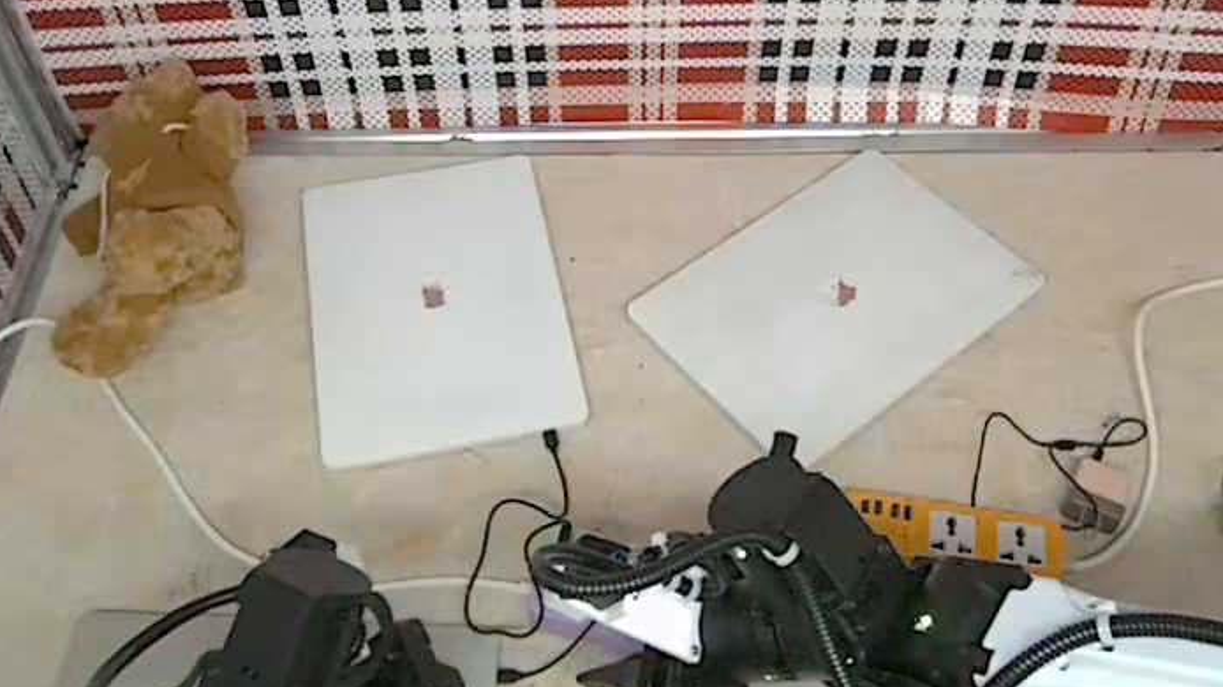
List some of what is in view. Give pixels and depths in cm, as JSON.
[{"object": "brown teddy bear", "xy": [164, 222], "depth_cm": 97.1}]
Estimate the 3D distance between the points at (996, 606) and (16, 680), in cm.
68.4
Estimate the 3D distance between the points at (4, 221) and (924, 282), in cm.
83.9
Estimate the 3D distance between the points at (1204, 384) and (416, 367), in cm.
64.6
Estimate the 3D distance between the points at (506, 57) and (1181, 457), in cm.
68.7
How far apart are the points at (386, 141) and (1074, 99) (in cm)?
68.1
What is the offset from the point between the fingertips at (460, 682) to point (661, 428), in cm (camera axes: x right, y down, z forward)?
13.6, -14.1, 18.9
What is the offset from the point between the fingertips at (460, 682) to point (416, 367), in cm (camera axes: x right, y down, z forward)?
-6.3, -18.9, 21.1
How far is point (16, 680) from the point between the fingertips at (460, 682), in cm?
32.7
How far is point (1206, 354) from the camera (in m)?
1.079
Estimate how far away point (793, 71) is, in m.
1.259
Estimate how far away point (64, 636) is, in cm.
92.1
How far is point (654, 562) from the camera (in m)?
0.765
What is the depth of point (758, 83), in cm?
126.6
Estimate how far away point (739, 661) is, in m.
0.702
